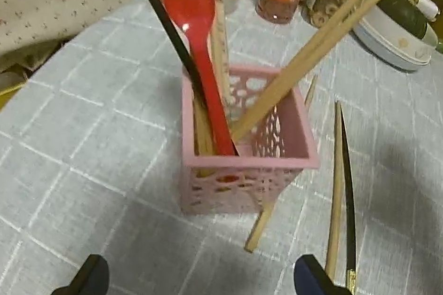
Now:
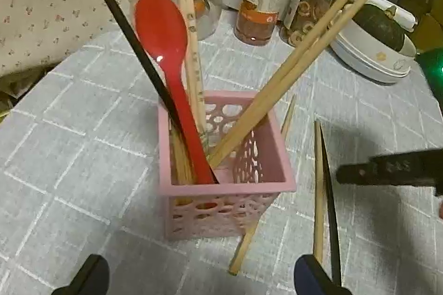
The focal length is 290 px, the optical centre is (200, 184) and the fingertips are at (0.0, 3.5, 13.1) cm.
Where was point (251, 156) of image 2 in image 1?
[273, 132]
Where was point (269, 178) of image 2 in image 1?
[291, 154]
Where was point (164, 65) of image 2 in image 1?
[190, 34]
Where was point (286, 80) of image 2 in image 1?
[311, 58]
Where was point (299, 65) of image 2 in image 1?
[324, 45]
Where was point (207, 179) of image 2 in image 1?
[229, 151]
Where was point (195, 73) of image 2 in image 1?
[221, 43]
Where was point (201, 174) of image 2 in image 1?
[223, 145]
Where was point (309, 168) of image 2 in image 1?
[328, 149]
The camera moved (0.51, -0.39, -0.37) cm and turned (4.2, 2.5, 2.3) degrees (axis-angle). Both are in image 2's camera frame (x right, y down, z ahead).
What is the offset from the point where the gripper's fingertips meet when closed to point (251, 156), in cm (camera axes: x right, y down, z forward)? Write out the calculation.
In image 1: (273, 132)
Lens distortion: small
Corrected for the turn = (273, 132) rotated by (-4.2, -2.5, -2.3) degrees = (257, 152)
Disparity in x = 257 − 251 = 6 px, too small to triangulate
Depth ≈ 21.5 cm
Right of the camera = (x − centre x) × depth / focal length = (251 − 200) × 21.5 / 290 = 3.8 cm
Down from the camera = (y − centre y) × depth / focal length = (156 − 184) × 21.5 / 290 = -2.1 cm
From the fingertips = (right, down, depth) − fingertips = (3.8, -2.1, 21.5) − (0.0, 3.5, 13.1) = (3.8, -5.6, 8.4) cm
Would closing now pinch that exact spot? no
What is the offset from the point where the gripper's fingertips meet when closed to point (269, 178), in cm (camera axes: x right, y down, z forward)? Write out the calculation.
In image 1: (291, 154)
Lens distortion: small
Corrected for the turn = (291, 154) rotated by (-4.2, -2.5, -2.3) degrees = (276, 172)
Disparity in x = 276 − 269 = 7 px, too small to triangulate
Depth ≈ 18.4 cm
Right of the camera = (x − centre x) × depth / focal length = (269 − 200) × 18.4 / 290 = 4.4 cm
Down from the camera = (y − centre y) × depth / focal length = (178 − 184) × 18.4 / 290 = -0.4 cm
From the fingertips = (right, down, depth) − fingertips = (4.4, -0.4, 18.4) − (0.0, 3.5, 13.1) = (4.4, -3.9, 5.3) cm
Would closing now pinch that exact spot? no
